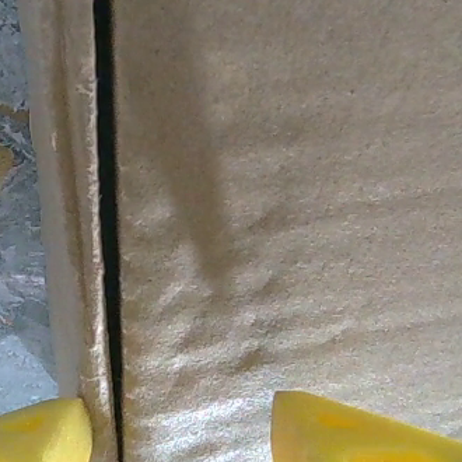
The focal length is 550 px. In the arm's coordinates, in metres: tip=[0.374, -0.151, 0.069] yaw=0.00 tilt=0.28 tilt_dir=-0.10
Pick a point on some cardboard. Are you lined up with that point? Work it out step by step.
Cardboard: at (363, 83)
Spot straight below the gripper: (123, 286)
Error right in the picture ≈ 0.058 m
Error up in the picture ≈ 0.043 m
Picture right, in the arm's axes = (cos(yaw), sin(yaw)) = (cos(0.00), sin(0.00)) = (1.000, 0.000)
Picture up, in the arm's axes = (-sin(yaw), cos(yaw)) = (0.000, 1.000)
Move = error right × picture right + error up × picture up = 0.058 × (1.000, 0.000) + 0.043 × (0.000, 1.000) = (0.058, 0.043) m
Goal = tip + move = (0.374, -0.151) + (0.058, 0.043) = (0.432, -0.108) m
Length of the move = √(0.058² + 0.043²) = 0.072 m
Lined up (within 0.02 m)? 0.072 ≥ 0.02, so no
